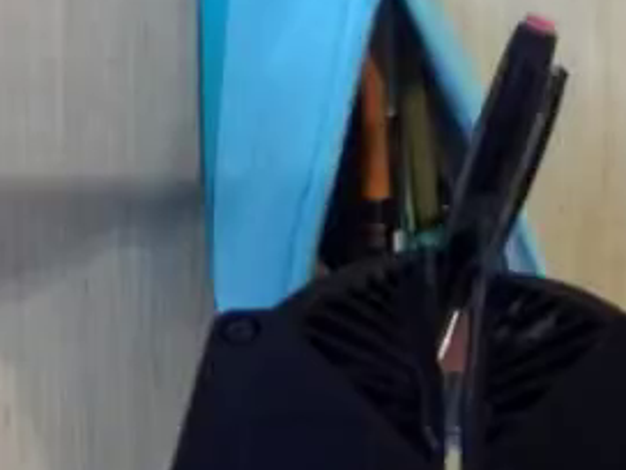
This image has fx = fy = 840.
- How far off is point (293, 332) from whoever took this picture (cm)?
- 16 centimetres
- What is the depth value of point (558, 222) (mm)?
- 388 millimetres
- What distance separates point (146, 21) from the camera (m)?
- 0.32 metres
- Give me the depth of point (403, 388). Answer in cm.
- 15 centimetres
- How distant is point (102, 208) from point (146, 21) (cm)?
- 7 centimetres
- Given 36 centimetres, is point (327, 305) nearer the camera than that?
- yes
